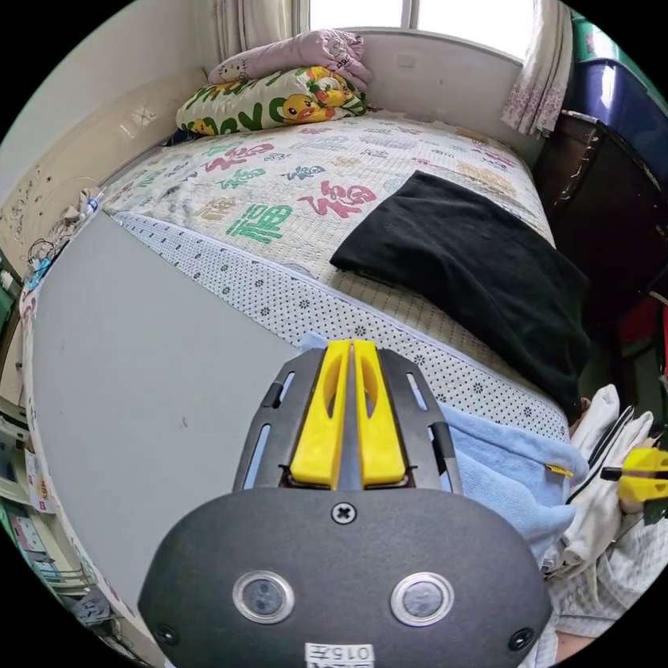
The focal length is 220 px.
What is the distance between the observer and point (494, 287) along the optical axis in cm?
29.7

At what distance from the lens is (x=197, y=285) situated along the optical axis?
32.9 cm

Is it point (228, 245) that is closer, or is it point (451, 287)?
point (451, 287)

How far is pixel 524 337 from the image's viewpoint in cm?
25.8

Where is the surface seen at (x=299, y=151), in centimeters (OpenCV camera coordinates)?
(-13.0, -63.5, 62.6)

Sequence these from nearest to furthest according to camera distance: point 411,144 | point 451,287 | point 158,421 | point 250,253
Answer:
point 158,421
point 451,287
point 250,253
point 411,144

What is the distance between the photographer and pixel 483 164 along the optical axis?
0.619 metres

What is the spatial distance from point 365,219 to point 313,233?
10.1 centimetres

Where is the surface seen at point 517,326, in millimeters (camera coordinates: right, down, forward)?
(275, -13, 266)

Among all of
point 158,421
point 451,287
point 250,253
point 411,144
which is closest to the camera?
point 158,421

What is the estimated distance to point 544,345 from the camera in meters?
0.248

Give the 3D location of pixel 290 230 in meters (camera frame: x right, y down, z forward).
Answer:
(-0.086, -0.197, 0.399)

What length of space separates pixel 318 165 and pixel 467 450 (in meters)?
0.744

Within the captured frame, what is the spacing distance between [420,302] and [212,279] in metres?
0.340

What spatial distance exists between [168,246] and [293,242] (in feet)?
0.997

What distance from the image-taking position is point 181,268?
363mm

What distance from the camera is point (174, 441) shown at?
0.209 metres

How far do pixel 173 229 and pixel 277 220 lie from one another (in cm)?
28.6

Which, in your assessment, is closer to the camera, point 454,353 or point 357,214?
point 454,353

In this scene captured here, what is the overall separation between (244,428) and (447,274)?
1.054 ft

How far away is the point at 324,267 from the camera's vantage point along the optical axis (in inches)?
13.71

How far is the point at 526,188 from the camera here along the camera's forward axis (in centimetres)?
55.3

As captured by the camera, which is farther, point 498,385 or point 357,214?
point 357,214
